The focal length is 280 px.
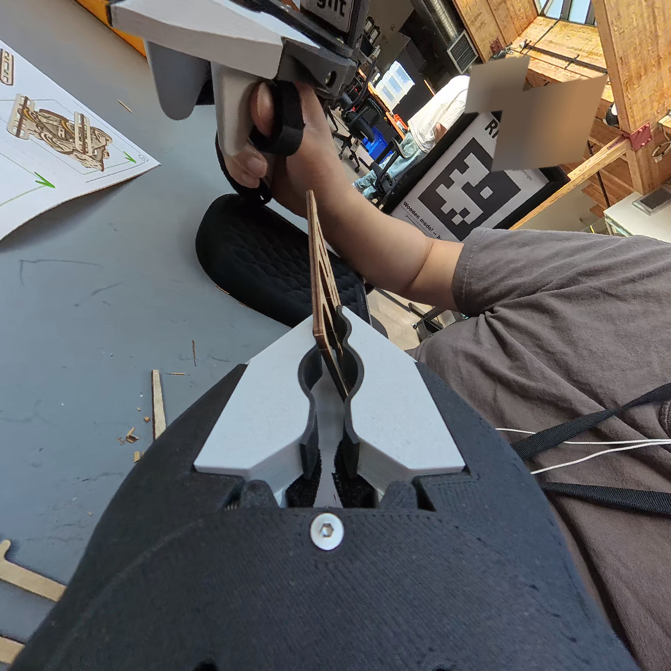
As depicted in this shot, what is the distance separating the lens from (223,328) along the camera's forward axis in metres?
0.19

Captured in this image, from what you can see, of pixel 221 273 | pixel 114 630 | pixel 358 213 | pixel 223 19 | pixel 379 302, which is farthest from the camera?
pixel 379 302

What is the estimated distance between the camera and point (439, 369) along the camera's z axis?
331 mm

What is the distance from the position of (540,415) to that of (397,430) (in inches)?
10.20

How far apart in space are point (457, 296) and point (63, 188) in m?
0.38

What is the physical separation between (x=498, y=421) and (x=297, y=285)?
0.761 feet

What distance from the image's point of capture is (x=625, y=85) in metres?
3.32

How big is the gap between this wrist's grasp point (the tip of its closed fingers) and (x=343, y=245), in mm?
201

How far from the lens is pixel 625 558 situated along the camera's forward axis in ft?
0.66

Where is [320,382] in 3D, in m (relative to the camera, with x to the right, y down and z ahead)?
(-0.012, 0.038, 0.228)

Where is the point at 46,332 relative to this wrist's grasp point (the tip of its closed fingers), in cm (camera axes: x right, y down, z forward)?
(-12.8, 1.3, -2.8)

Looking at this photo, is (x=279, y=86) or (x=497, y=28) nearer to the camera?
(x=279, y=86)

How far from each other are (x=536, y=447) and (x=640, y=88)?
552.0cm

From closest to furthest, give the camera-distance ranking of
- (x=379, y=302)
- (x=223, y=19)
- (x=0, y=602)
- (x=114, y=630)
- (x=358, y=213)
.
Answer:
1. (x=114, y=630)
2. (x=0, y=602)
3. (x=223, y=19)
4. (x=358, y=213)
5. (x=379, y=302)

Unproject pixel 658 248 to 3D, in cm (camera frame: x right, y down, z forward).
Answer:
(31.8, -8.5, 27.7)

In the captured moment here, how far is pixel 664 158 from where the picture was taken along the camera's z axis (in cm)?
406.4

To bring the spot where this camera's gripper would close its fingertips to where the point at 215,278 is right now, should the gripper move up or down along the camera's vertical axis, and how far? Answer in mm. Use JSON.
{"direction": "up", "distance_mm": 27}

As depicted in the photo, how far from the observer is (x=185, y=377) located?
157 mm

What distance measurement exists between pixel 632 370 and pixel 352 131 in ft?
15.71

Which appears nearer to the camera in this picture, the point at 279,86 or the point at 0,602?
the point at 0,602

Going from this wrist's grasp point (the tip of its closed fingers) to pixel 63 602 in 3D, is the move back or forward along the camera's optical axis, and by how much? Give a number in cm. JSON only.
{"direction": "back", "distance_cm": 10.7}

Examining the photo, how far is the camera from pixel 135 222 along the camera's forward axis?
0.612 feet

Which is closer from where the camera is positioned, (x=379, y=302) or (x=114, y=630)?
(x=114, y=630)

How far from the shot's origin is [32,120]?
166 millimetres

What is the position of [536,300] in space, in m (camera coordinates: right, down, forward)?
(0.219, -0.038, 0.307)

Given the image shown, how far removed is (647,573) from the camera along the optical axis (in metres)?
0.19

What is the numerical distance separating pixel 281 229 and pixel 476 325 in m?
0.25
